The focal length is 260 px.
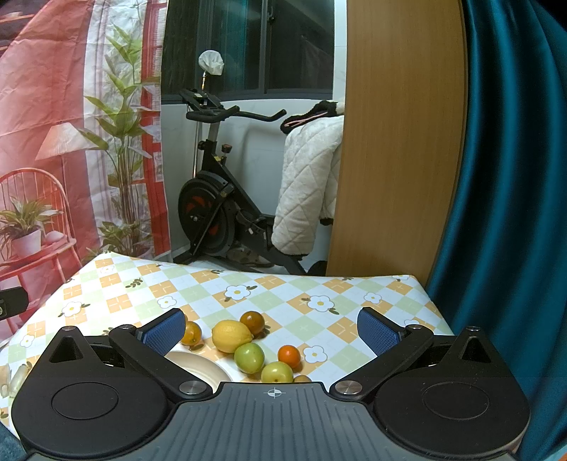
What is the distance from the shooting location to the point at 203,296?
1.811 ft

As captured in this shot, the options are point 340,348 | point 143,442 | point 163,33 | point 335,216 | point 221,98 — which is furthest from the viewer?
point 221,98

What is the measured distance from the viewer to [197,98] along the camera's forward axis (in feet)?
3.916

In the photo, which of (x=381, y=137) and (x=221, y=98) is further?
(x=221, y=98)

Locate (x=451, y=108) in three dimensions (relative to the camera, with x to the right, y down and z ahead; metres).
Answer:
(0.413, -0.323, 0.447)

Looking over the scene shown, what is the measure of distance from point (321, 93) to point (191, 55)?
1027 mm

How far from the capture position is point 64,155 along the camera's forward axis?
727 mm

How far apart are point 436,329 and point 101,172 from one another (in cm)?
123.7

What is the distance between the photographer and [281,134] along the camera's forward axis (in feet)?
4.432

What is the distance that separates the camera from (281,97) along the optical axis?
1.288 m

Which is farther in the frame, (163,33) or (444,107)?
(163,33)

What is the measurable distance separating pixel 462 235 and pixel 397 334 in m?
0.593

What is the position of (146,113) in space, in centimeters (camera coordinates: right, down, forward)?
(-56.6, -60.3, 97.5)

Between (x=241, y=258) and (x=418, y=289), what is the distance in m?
1.147

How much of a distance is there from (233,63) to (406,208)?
1.607 metres

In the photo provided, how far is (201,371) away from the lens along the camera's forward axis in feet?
1.206

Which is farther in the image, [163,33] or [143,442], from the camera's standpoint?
[163,33]

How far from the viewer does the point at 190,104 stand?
45.11 inches

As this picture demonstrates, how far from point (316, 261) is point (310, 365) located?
1.120 m

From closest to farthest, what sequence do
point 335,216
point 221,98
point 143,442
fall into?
point 143,442 < point 335,216 < point 221,98

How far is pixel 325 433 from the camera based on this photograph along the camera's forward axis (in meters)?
0.043

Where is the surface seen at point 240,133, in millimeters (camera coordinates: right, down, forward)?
(-198, -695, 1490)

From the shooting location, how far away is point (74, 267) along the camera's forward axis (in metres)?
0.894
